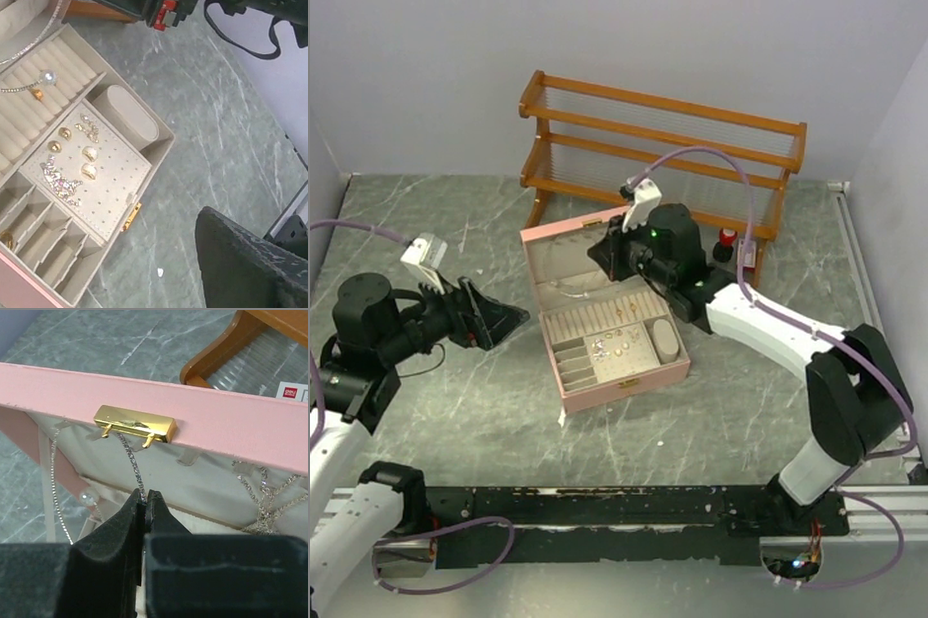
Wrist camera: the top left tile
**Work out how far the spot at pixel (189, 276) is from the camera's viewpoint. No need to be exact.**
Close to 51 cm.

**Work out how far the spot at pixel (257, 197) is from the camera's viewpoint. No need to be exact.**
Close to 67 cm.

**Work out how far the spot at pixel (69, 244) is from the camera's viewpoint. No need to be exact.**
Close to 35 cm.

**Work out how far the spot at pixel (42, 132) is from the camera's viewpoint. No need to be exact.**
Close to 37 cm.

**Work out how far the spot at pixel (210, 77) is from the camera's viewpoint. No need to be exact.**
Close to 72 cm.

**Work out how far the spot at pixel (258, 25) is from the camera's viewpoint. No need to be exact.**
Close to 82 cm.

